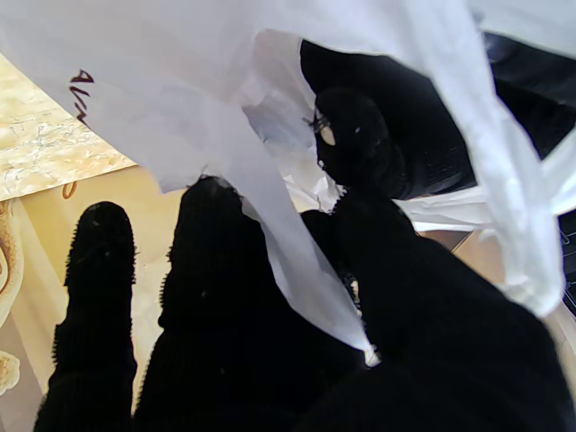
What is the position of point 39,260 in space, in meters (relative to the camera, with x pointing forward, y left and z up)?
(0.354, 0.287, -0.051)

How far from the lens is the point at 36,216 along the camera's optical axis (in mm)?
379

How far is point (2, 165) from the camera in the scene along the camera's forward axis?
317 millimetres

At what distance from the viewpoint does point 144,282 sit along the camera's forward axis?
400 mm

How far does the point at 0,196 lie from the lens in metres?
0.354

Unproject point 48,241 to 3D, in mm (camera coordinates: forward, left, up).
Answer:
(371, 288, -31)

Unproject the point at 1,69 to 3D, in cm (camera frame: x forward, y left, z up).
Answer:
(23.2, 22.1, 11.3)

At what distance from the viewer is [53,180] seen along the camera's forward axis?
1.288 ft

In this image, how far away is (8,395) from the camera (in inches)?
10.82

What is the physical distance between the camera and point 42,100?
11.04 inches

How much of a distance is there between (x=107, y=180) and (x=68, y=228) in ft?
0.311

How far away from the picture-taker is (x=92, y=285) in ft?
0.309

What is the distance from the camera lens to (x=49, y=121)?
30.6 centimetres
